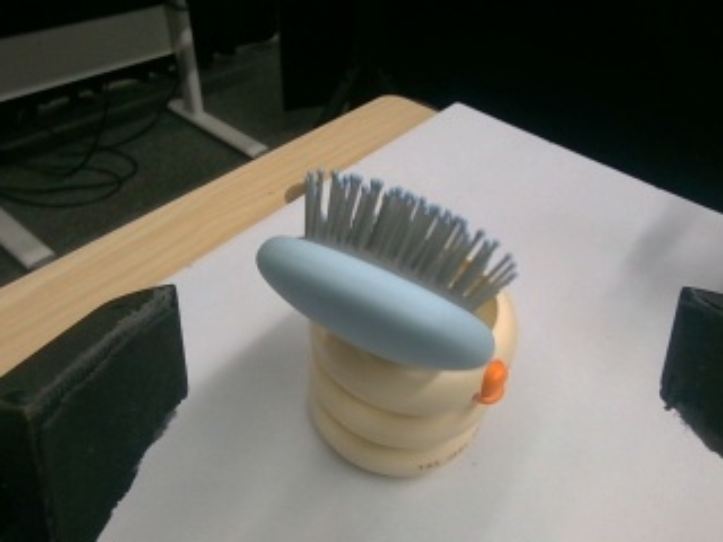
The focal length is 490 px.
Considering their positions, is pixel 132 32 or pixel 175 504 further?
pixel 132 32

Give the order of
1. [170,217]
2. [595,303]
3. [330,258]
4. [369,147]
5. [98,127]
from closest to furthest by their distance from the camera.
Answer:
1. [330,258]
2. [595,303]
3. [170,217]
4. [369,147]
5. [98,127]

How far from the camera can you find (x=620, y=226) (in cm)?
44.8

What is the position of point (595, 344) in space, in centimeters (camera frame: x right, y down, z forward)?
(16.9, 5.3, 34.7)

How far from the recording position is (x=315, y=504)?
25.6 centimetres

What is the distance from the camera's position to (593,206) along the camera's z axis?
468 mm

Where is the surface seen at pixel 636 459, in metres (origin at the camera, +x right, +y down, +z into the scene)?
(0.165, 0.113, 0.286)

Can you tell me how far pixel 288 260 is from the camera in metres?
0.118

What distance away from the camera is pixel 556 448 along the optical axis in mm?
287

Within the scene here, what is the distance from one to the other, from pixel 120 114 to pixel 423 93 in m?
1.085

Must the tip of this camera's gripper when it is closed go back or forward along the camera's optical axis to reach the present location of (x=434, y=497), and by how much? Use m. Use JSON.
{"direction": "forward", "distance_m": 0.150}

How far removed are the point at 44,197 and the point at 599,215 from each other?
150.1 cm

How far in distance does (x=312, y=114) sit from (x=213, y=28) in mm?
596

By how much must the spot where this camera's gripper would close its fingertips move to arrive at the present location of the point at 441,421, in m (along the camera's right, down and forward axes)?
(0.023, 0.063, 0.114)

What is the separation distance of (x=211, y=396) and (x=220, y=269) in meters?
0.108

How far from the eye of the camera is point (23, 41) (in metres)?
1.301

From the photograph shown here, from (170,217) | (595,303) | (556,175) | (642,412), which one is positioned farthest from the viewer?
(556,175)

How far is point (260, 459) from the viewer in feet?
0.888

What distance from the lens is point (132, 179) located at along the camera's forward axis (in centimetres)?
151.9

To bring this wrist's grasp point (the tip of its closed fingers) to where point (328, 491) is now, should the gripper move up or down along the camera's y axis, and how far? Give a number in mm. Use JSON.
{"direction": "down", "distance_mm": 111}

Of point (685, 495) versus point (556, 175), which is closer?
point (685, 495)

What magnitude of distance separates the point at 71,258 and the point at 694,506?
0.461 m

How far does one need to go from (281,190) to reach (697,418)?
43.2cm

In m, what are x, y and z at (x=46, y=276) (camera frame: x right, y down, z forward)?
(-0.240, 0.004, 0.379)

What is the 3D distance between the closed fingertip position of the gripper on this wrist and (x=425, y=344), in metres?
0.012

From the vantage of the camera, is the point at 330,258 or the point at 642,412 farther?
the point at 642,412

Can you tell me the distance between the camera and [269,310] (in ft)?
1.140
